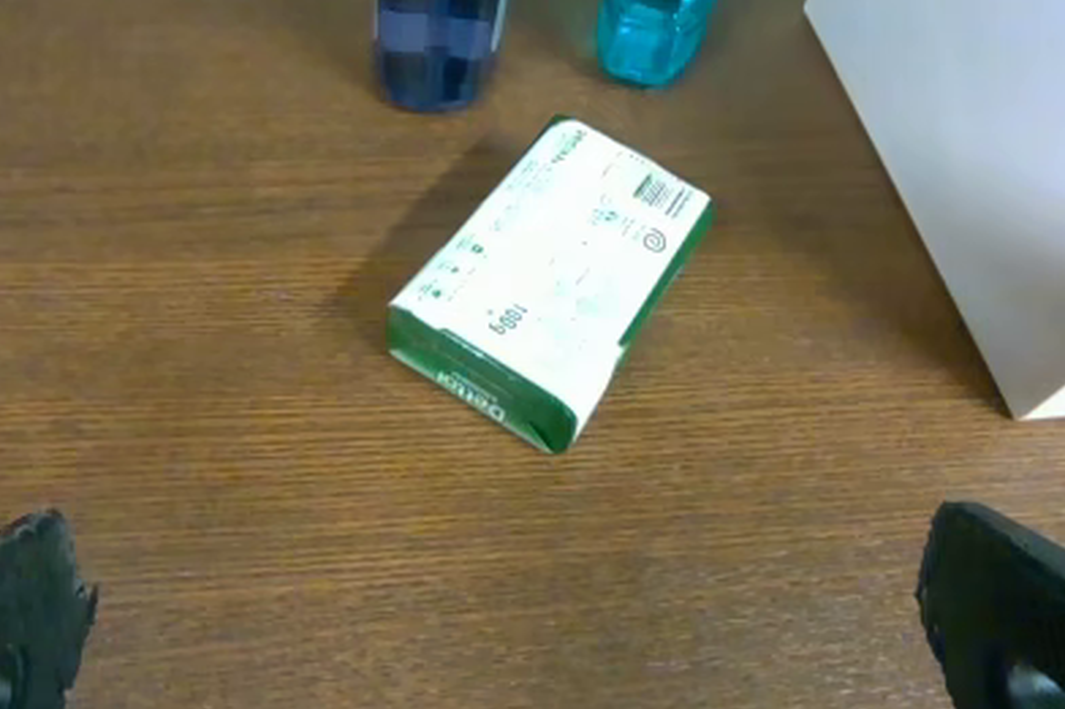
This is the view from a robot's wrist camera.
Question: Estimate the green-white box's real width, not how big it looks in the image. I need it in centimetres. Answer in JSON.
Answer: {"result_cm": 5.4}

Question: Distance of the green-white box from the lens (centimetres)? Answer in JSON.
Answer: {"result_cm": 22.5}

